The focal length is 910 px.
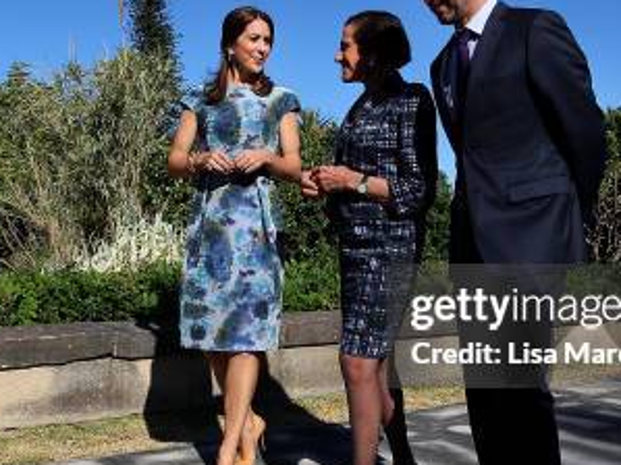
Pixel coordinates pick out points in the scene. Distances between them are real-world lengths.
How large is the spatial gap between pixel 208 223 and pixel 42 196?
23.3ft

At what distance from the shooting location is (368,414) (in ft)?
10.5

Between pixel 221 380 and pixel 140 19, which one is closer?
pixel 221 380

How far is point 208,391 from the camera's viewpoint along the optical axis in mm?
5360

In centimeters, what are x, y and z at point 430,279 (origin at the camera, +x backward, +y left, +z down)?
(-717, -94, 36)

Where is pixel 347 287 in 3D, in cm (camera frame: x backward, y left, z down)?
(-327, -13, 19)

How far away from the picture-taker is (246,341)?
3716mm

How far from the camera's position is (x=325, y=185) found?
323cm

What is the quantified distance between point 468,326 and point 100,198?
8582 mm

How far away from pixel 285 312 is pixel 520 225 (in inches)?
141

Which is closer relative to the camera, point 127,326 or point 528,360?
point 528,360

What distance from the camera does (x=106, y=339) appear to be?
16.5ft

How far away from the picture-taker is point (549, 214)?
8.33ft

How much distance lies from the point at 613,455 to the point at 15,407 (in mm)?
3019

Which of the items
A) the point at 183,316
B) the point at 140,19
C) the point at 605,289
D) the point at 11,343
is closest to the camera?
the point at 183,316

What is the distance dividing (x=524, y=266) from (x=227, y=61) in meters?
1.82

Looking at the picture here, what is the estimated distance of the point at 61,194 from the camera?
10.6 m

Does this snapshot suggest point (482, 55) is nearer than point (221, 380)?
Yes

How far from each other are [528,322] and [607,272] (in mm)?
7318

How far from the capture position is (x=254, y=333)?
373 centimetres

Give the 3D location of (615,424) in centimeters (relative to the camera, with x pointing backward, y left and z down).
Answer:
(-516, -168, 106)

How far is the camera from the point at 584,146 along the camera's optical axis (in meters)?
2.53

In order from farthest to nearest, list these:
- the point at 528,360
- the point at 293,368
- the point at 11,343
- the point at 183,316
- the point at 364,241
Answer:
1. the point at 293,368
2. the point at 11,343
3. the point at 183,316
4. the point at 364,241
5. the point at 528,360
